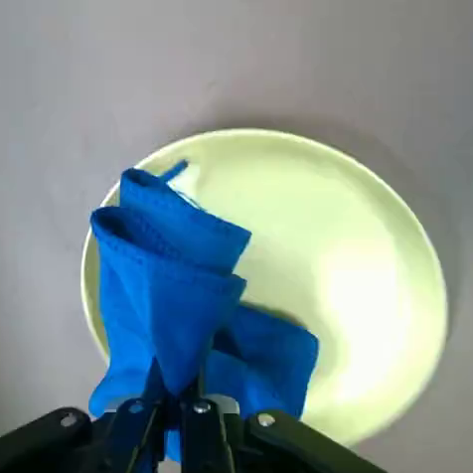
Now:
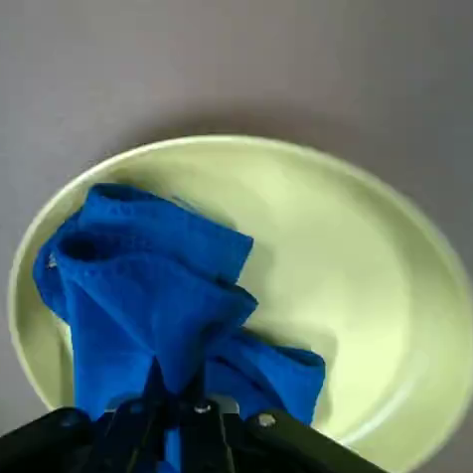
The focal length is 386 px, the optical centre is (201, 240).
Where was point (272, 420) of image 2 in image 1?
on the gripper
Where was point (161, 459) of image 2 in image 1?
on the gripper
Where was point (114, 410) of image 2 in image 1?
on the gripper
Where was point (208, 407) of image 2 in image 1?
on the gripper
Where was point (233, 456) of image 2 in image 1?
on the gripper
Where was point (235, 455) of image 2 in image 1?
on the gripper
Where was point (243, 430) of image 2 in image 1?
on the gripper
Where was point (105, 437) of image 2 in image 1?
on the gripper
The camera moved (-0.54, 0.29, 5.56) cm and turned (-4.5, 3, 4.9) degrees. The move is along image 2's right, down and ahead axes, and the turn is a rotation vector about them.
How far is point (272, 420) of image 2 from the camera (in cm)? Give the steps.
Match in image 1: it moves with the camera, so can't triangulate
Depth ≈ 10.0 cm
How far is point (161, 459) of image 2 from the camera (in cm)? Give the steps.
Match in image 1: it moves with the camera, so can't triangulate
Depth ≈ 11.8 cm
